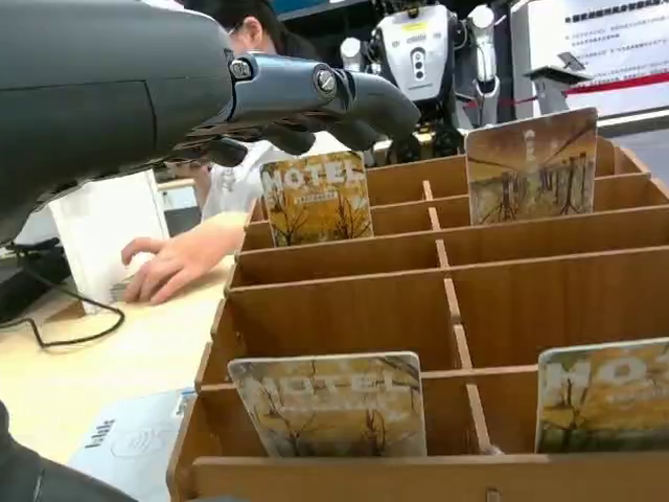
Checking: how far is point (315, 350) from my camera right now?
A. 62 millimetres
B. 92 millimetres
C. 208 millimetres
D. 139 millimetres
C. 208 millimetres

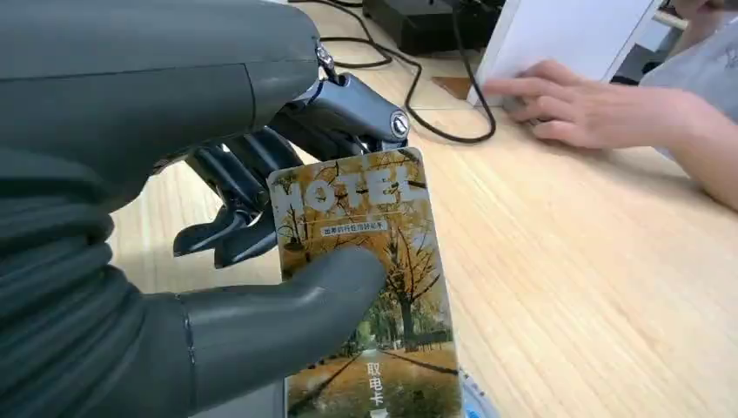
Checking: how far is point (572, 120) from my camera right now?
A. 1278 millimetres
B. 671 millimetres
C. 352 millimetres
C. 352 millimetres

